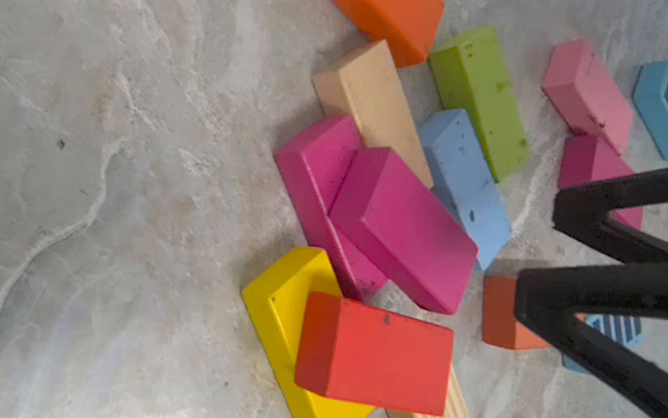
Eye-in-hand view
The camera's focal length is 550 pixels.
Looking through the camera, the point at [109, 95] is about 15.6 cm away.
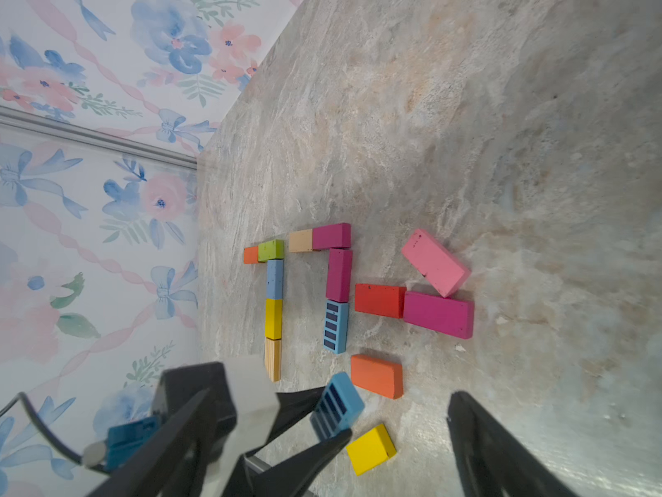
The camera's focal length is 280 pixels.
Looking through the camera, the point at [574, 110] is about 19.8 cm away.
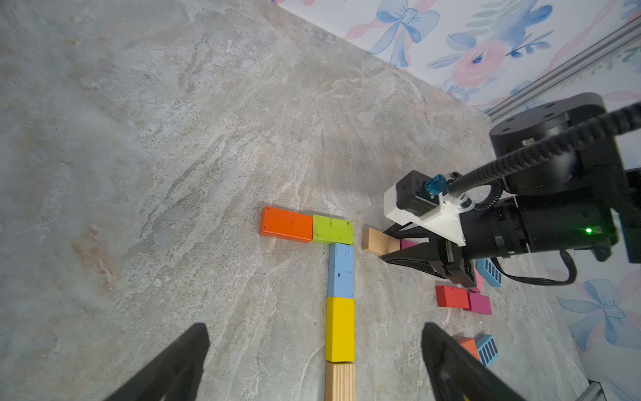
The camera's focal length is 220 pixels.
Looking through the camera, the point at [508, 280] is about 47.0 cm away.
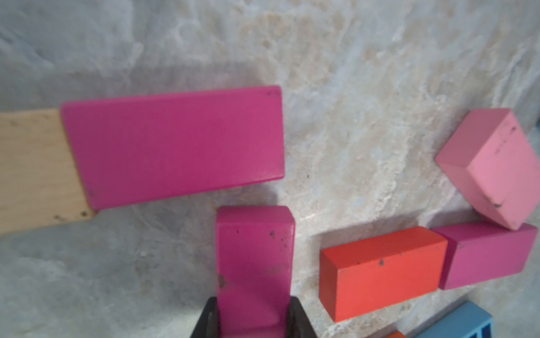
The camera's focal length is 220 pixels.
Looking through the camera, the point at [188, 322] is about 9.4 cm away.
